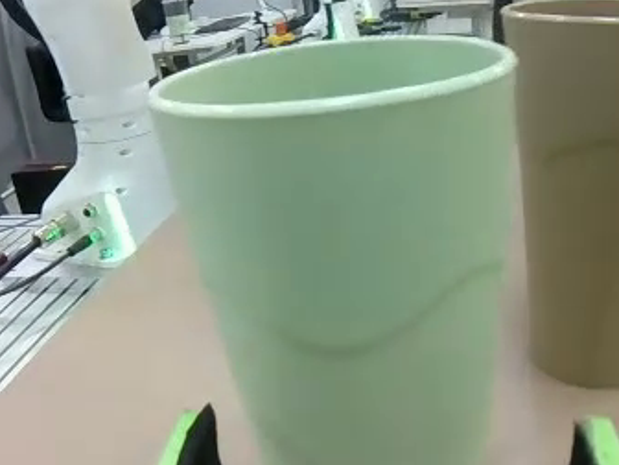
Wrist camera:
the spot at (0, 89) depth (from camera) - 422.1 centimeters.
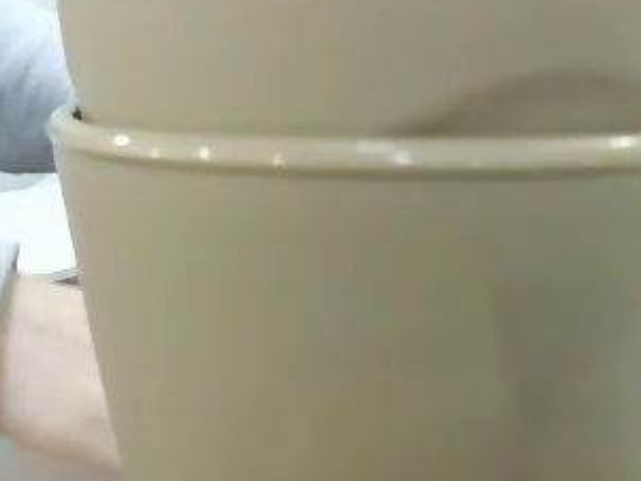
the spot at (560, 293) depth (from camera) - 5.8 centimeters.
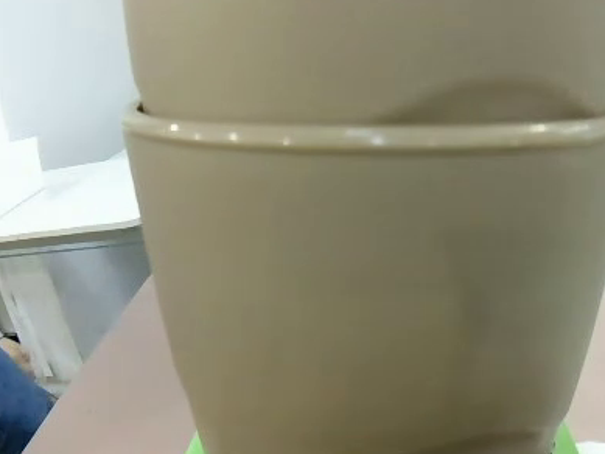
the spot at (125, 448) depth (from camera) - 45.4 centimeters.
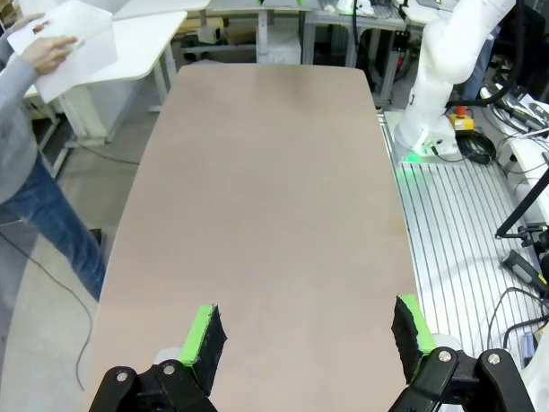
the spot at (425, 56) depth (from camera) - 76.8 centimeters.
